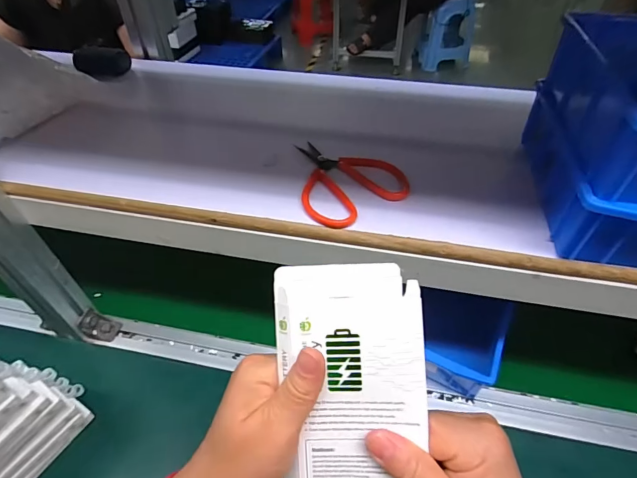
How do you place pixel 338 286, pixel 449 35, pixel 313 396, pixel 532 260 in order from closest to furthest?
pixel 313 396
pixel 338 286
pixel 532 260
pixel 449 35

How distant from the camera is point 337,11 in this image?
239.8 centimetres

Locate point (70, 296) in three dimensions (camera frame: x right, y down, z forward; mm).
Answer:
(-301, 71, 480)

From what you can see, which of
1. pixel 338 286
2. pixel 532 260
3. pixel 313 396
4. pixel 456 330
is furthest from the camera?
pixel 456 330

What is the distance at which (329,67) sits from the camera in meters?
2.723

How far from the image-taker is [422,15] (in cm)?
251.3

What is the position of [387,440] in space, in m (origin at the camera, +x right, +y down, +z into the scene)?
(0.039, 0.112, 0.216)

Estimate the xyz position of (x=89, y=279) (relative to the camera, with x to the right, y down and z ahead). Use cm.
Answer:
(-31.8, 5.7, 54.8)

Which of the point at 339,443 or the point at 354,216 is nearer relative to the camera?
the point at 339,443

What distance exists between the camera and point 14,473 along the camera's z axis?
1.261ft

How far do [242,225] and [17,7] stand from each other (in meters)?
1.108

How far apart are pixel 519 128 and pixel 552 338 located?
285 mm

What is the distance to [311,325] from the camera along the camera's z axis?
0.224 m

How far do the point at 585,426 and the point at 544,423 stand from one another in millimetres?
48

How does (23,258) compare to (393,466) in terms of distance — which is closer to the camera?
(393,466)

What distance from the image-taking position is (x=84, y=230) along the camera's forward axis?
0.377 m

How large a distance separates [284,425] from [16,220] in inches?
14.29

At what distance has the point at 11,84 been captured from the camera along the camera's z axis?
41.6cm

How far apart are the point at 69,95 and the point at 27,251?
7.10 inches

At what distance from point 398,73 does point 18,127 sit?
8.112 ft

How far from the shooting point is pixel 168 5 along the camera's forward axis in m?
0.583

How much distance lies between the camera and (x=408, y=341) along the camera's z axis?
0.731 feet

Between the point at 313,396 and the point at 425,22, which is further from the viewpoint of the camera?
the point at 425,22
